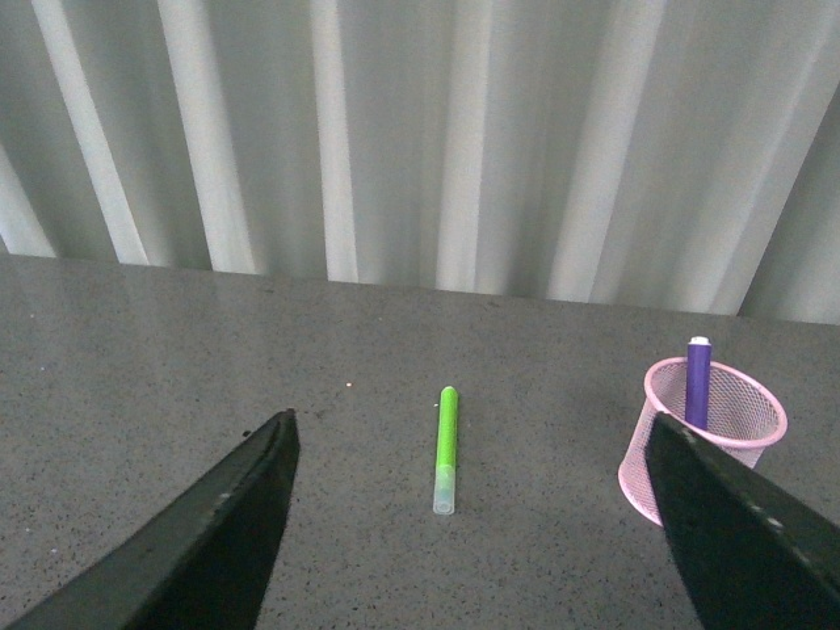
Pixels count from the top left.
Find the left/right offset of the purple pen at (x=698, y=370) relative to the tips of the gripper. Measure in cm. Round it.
right 19
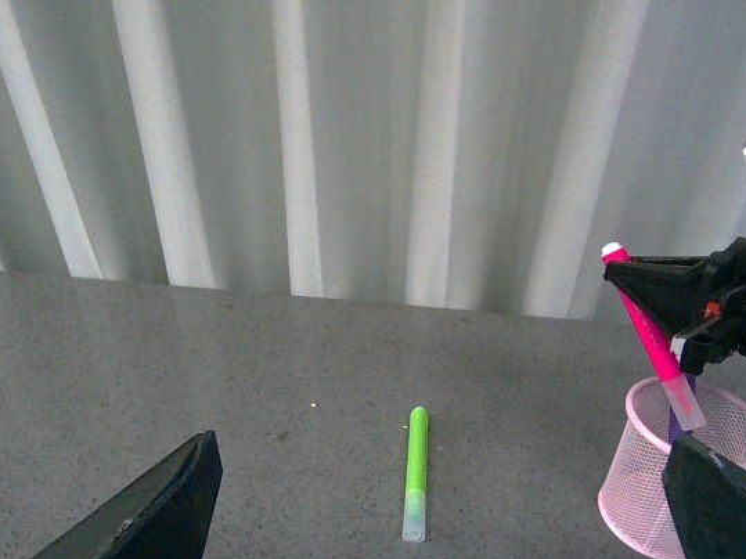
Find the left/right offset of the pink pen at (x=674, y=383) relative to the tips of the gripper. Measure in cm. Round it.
right 16
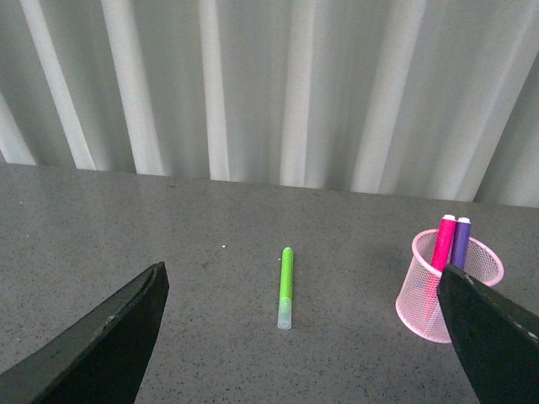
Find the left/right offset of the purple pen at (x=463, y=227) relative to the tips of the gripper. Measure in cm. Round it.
right 20
